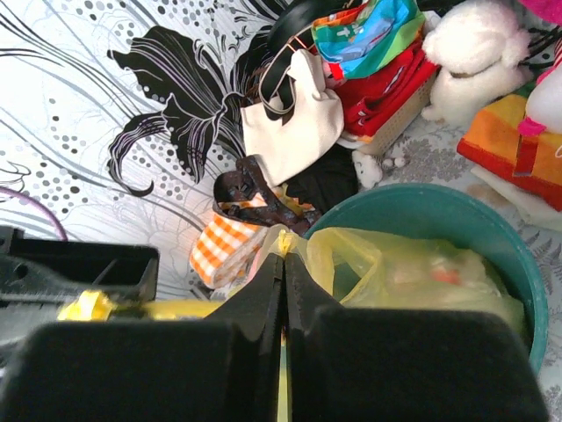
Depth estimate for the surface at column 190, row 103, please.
76.8 cm
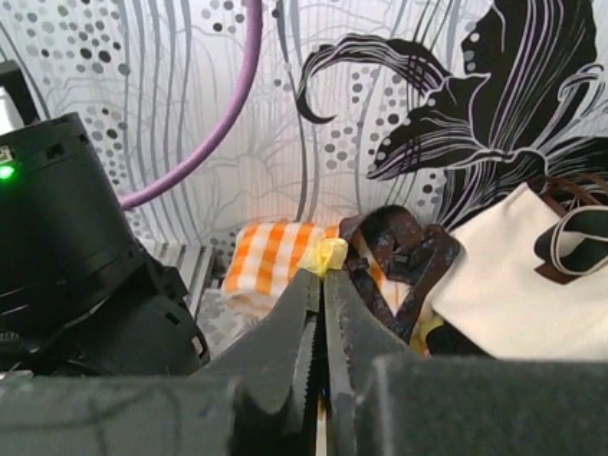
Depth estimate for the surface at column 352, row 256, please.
75.5 cm
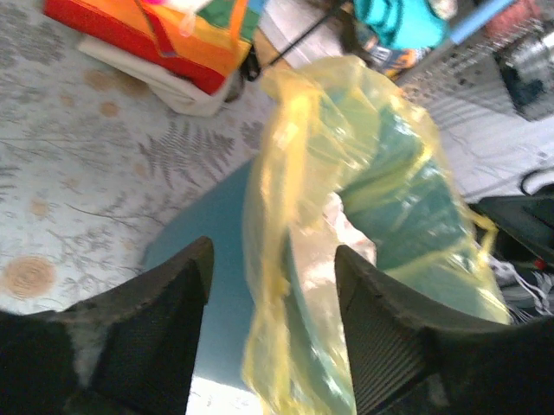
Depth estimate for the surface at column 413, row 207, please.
33.3 cm
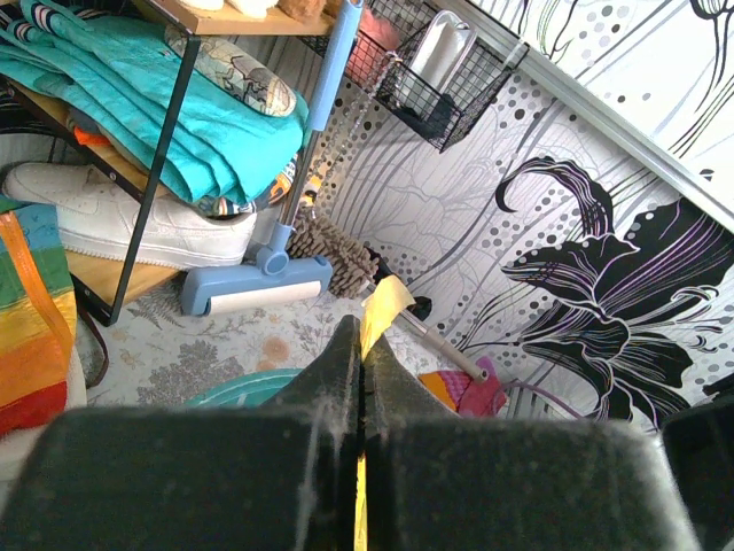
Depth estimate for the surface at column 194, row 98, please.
43.4 cm
